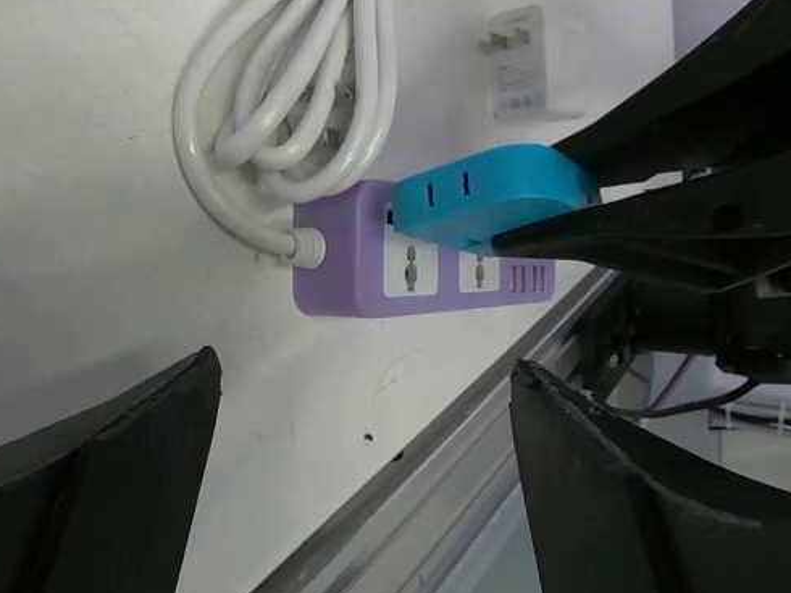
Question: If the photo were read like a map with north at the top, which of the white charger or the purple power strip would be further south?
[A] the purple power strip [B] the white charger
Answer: A

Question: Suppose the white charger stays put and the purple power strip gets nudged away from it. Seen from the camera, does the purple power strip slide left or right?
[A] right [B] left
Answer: B

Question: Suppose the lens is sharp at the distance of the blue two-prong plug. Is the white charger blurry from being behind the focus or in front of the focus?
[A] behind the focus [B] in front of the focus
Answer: A

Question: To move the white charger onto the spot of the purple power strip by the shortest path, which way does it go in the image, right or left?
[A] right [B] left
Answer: B

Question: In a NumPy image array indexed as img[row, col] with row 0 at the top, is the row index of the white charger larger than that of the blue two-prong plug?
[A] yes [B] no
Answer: B

